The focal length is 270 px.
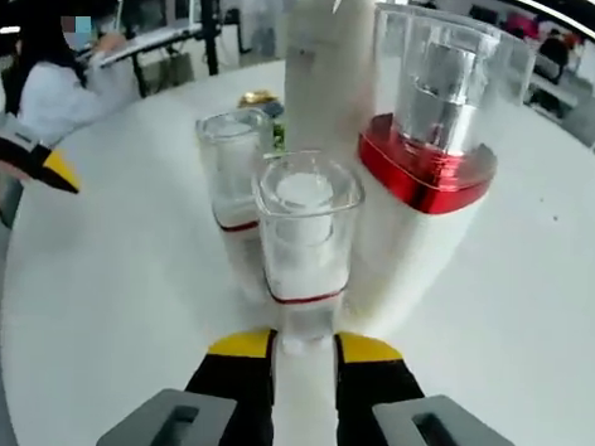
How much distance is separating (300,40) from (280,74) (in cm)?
52.1

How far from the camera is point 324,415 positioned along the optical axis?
121mm

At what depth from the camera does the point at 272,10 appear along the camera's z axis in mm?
2963

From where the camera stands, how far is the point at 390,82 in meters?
0.067

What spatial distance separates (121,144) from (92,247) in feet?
0.704

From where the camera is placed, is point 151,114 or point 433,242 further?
point 151,114

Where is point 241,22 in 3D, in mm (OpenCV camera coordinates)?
(-938, -3199, 3319)

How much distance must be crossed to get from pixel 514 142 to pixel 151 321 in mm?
563

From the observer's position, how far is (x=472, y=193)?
0.062m

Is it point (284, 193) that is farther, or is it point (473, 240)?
point (473, 240)

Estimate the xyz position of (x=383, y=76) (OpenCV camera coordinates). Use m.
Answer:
(0.025, -0.043, 0.068)

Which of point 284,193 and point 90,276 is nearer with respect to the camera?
point 284,193

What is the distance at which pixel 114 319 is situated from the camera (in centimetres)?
15.6

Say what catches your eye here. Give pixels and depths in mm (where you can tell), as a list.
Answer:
- tube (329,33): 69 mm
- seated person (52,71)

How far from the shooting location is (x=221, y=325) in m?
0.160

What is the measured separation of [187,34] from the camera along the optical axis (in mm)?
482

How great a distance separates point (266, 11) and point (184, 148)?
4140 millimetres

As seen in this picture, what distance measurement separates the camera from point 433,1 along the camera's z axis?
9.336ft
